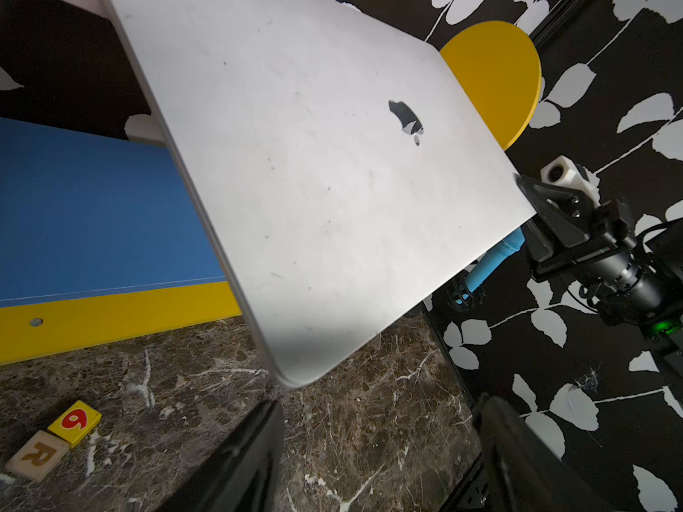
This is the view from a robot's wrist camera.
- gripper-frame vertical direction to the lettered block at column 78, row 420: down
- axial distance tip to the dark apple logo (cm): 15.8
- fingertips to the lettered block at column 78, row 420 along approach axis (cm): 13.1
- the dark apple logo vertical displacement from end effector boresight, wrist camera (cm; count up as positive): +6.9
